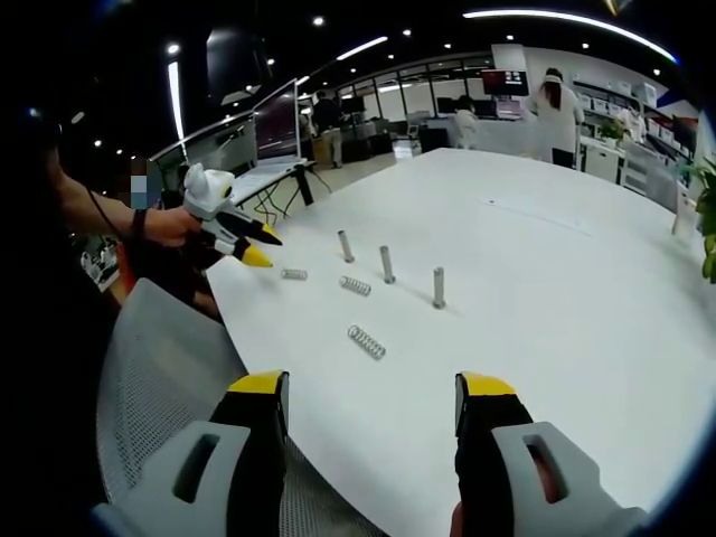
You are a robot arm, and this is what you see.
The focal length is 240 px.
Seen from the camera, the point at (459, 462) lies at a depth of 6.4 cm.
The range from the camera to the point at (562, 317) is 21.9 cm.
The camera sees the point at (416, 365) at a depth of 23.2 cm.
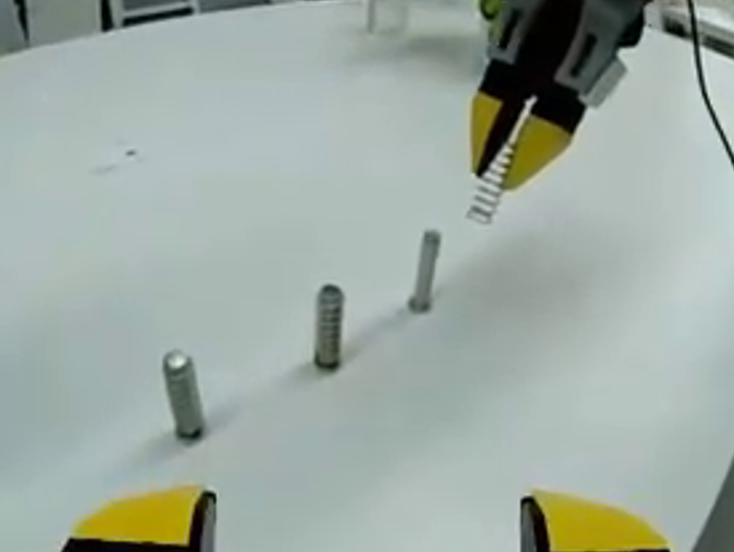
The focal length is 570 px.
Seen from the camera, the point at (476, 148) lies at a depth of 31.5 cm.
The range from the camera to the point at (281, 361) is 33.5 cm.
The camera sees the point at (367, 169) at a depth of 55.0 cm.
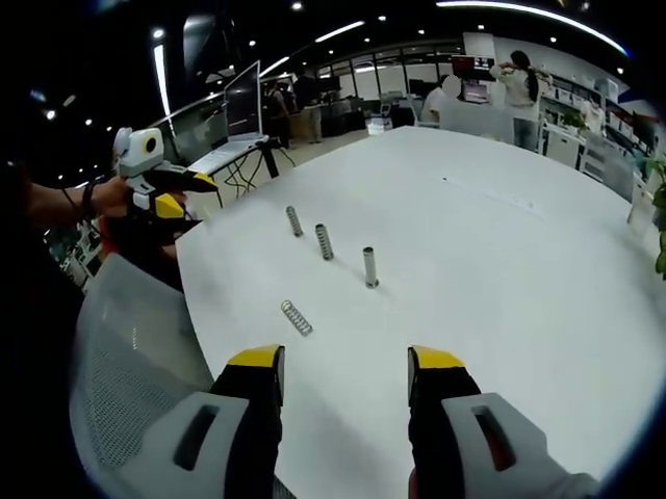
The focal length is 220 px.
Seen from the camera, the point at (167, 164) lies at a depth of 25.3 cm.
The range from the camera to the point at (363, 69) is 408.4 cm.
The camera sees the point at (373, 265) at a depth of 25.0 cm.
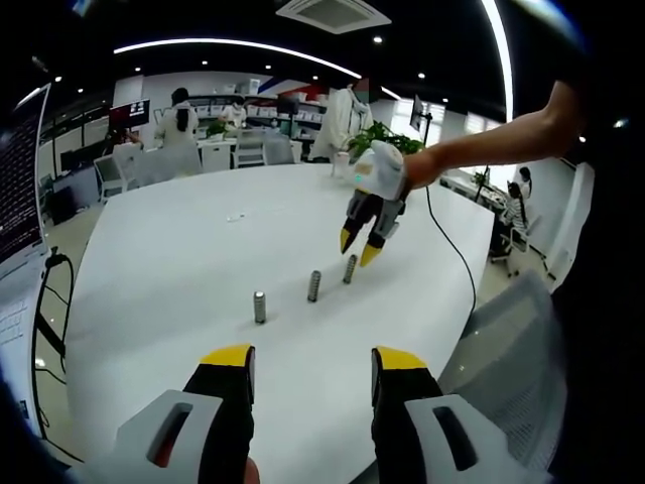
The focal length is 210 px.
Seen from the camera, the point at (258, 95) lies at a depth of 426.3 cm.
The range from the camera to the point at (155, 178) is 87.2 cm.
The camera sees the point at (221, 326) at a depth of 26.9 cm.
